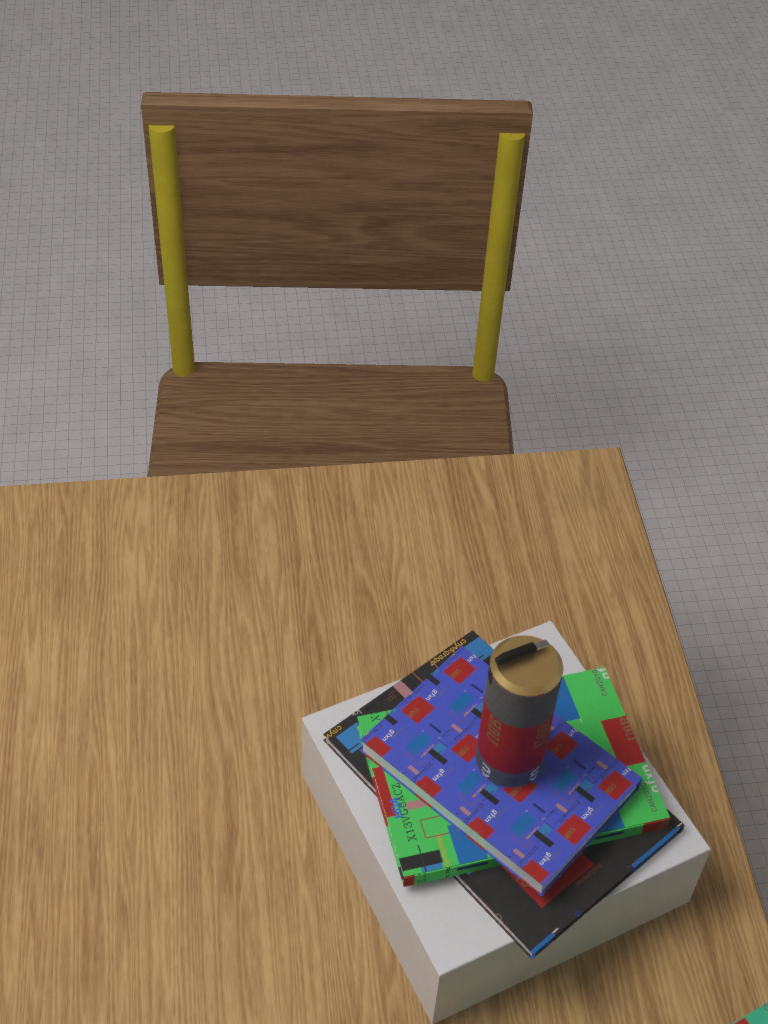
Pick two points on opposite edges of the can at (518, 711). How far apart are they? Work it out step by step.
Real span ≈ 5.2 cm
Opposite edges: (483, 704), (552, 718)
Span in pixels = sqrt((552 - 483)^2 + (718 - 704)^2) = 70 px
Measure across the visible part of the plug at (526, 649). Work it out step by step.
Real span ≈ 4.2 cm
Opposite edges: (495, 661), (547, 642)
Span in pixels = sqrt((547 - 495)^2 + (661 - 642)^2) = 55 px
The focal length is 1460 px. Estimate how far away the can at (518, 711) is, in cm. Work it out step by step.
Depth = focal length * real span / span in pixels = 1460 * 5.2 / 70 = 108.5 cm
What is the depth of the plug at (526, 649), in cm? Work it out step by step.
Depth = focal length * real span / span in pixels = 1460 * 4.2 / 55 = 111.5 cm
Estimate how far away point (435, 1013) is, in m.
1.127
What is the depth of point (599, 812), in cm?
112.0
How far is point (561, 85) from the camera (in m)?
3.131
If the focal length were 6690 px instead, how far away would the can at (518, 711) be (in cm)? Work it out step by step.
Depth = focal length * real span / span in pixels = 6690 * 5.2 / 70 = 497.0 cm
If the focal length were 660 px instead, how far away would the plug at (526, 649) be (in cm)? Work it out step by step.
Depth = focal length * real span / span in pixels = 660 * 4.2 / 55 = 50.4 cm
